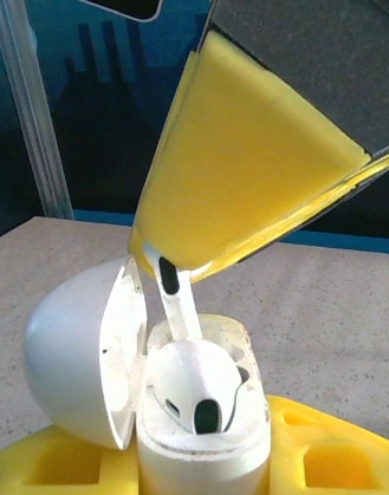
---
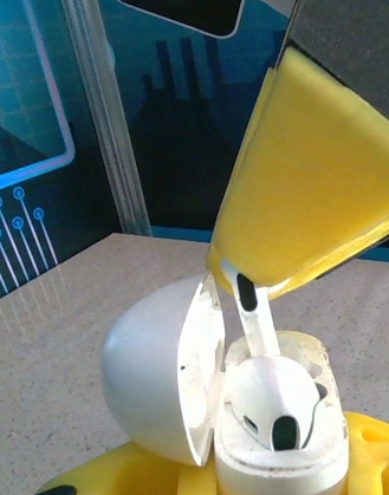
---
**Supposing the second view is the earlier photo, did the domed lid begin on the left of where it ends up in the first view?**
no

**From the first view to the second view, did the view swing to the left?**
yes

